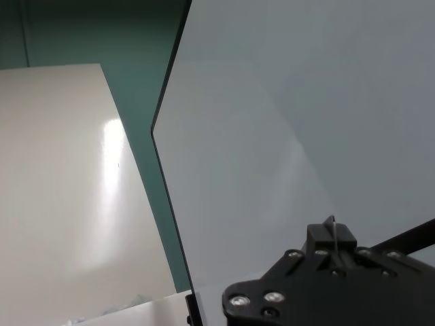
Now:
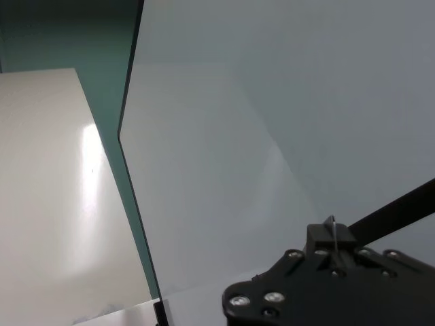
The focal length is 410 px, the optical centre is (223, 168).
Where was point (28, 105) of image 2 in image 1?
[55, 100]
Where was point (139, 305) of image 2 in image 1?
[169, 297]
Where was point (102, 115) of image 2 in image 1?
[125, 111]
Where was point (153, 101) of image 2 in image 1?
[196, 97]
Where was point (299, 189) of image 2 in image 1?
[367, 184]
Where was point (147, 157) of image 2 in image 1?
[184, 152]
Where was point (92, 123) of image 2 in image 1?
[117, 118]
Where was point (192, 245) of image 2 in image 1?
[234, 239]
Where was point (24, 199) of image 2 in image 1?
[53, 192]
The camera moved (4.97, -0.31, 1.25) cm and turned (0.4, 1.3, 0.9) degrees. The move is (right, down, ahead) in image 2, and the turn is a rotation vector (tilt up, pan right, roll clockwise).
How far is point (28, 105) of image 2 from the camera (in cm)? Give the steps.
Match in image 1: (55, 100)
Lens distortion: small
Corrected for the turn = (55, 100) rotated by (-0.4, -1.3, -0.9) degrees = (43, 105)
Disparity in x = 43 − 28 = 15 px
Pixels from centre = 43 − 223 = -180 px
Depth = (focal length × move right − pixels from centre × move ahead) ÷ disparity = (410 × 4.97 − (-180) × 1.25) ÷ 15 = (2037.7 − (-225)) ÷ 15 = 2262.7 ÷ 15 = 150.8 cm
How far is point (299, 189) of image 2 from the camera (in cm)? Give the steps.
Match in image 1: (367, 184)
Lens distortion: small
Corrected for the turn = (367, 184) rotated by (-0.4, -1.3, -0.9) degrees = (357, 185)
Disparity in x = 357 − 299 = 58 px
Pixels from centre = 357 − 223 = 134 px
Depth = (focal length × move right − pixels from centre × move ahead) ÷ disparity = (410 × 4.97 − 134 × 1.25) ÷ 58 = (2037.7 − 167.5) ÷ 58 = 1870.2 ÷ 58 = 32.2 cm
